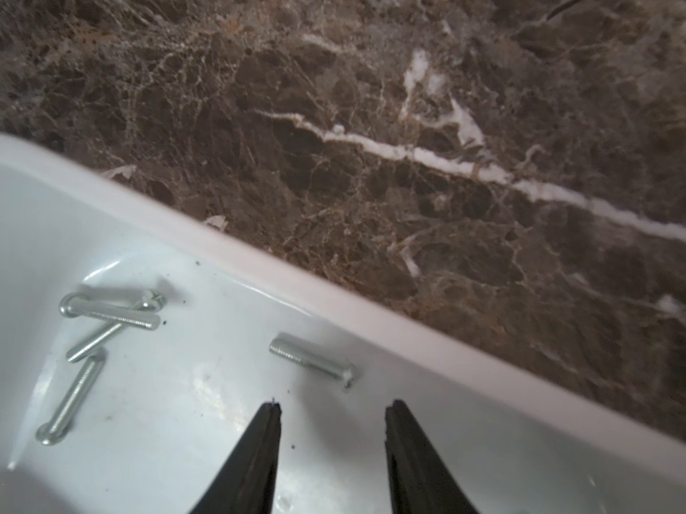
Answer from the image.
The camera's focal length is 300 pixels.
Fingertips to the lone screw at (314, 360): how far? 2.2 centimetres
